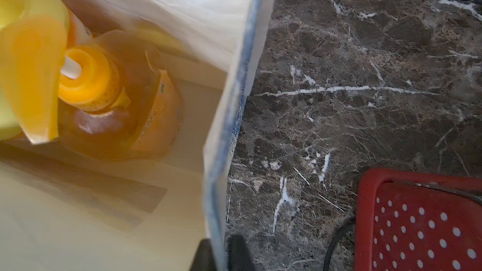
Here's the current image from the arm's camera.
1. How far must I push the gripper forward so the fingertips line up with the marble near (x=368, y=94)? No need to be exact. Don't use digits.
Two hundred ninety-seven millimetres
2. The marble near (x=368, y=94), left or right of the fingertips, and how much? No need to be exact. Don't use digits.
Two hundred nineteen millimetres right
